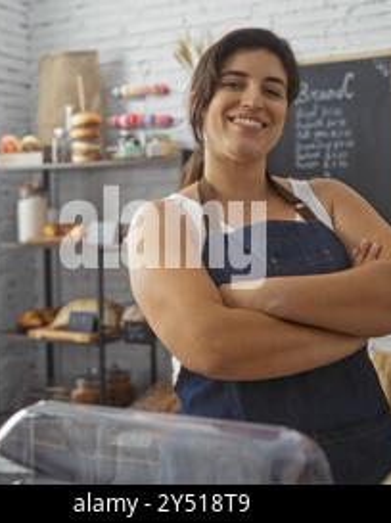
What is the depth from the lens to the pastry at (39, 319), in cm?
384.3
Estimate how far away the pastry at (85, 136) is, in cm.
357.4
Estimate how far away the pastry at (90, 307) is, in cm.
366.4
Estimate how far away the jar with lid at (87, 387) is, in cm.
361.5
